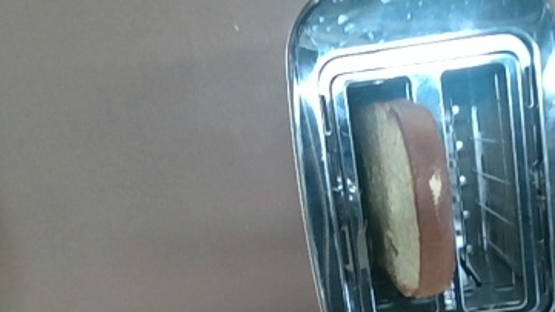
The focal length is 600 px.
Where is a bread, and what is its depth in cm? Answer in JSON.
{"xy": [398, 139], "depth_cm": 29.3}
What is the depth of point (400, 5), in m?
0.32
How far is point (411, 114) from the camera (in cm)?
29.0
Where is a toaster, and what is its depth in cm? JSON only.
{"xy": [452, 36], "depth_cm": 31.8}
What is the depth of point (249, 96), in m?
0.51
